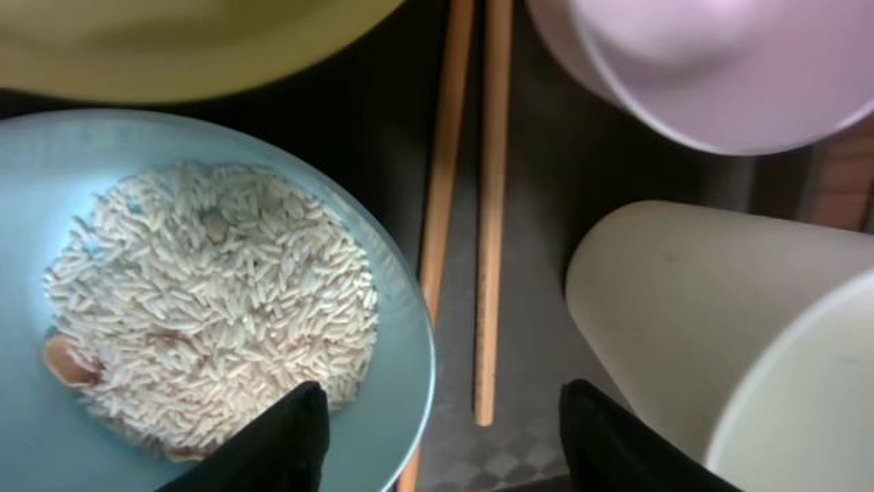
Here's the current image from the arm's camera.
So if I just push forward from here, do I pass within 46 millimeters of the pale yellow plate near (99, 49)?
No
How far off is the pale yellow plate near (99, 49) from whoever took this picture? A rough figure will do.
104 millimeters
